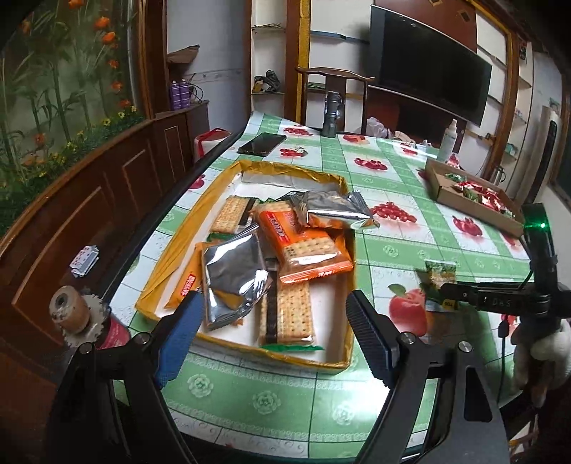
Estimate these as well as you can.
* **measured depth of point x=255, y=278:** 7.5 inches
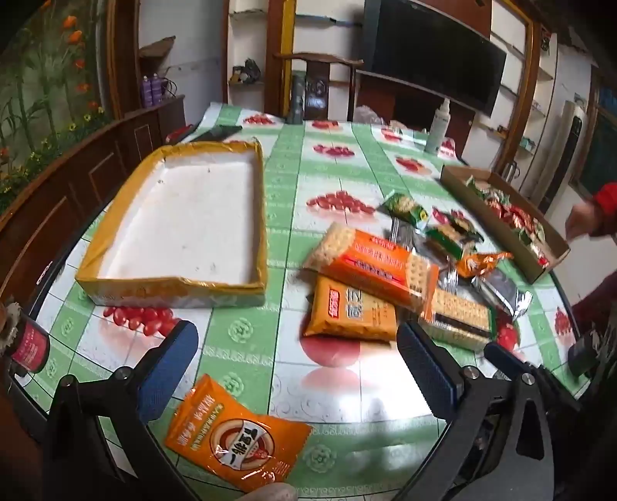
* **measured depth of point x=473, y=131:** 57.9 inches
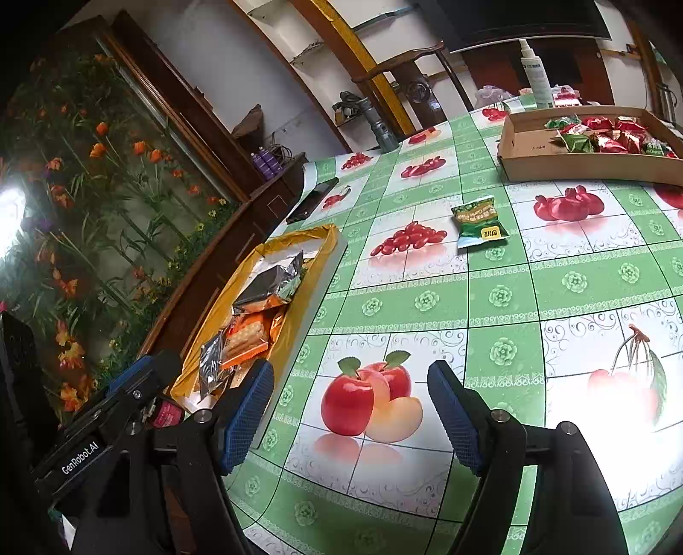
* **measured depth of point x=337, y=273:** 13.3 inches
